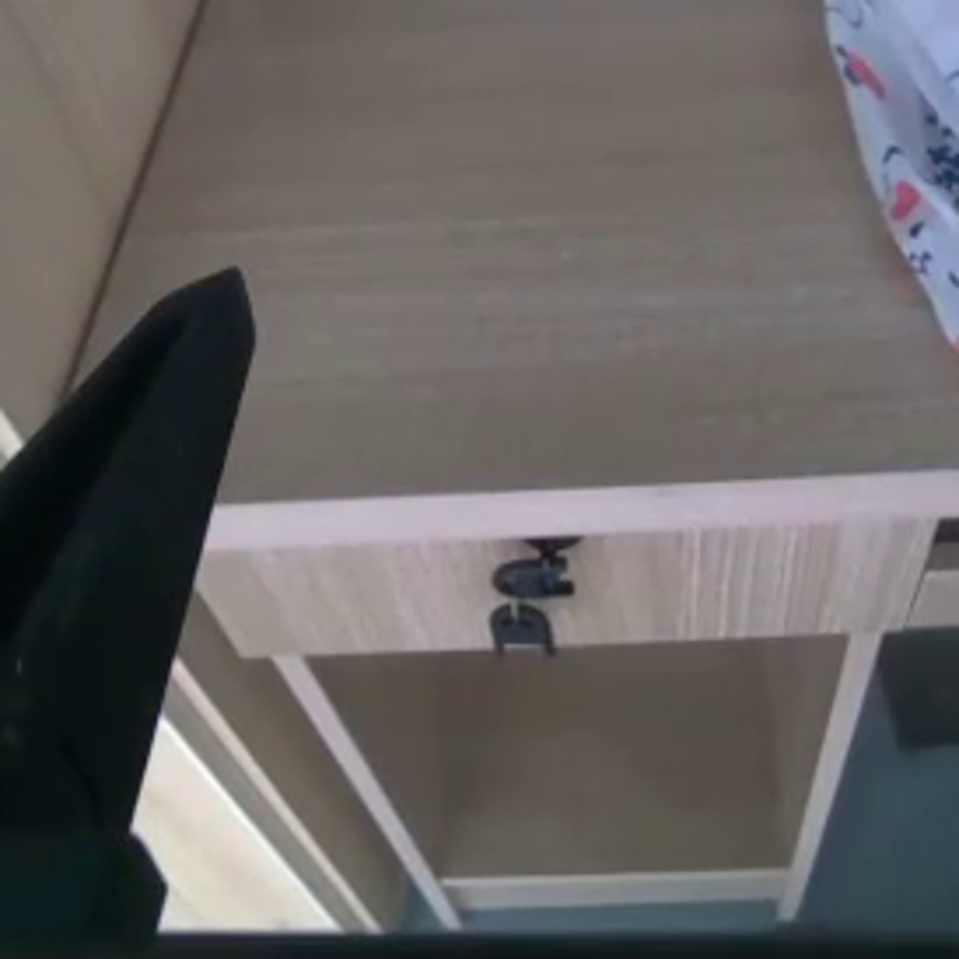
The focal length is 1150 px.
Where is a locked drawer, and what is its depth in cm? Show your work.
Pixel: (775, 579)
Opposite edges: (212, 607), (918, 577)
Size in the image = √((918 - 212)² + (607 - 577)²) = 707 px
Real size ≈ 27.9 cm
Depth = focal length · real size / size in the image = 1150 · 27.9 / 707 = 45.4 cm
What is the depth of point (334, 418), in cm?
39.8
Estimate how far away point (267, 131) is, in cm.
49.1
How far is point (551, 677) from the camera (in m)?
0.900
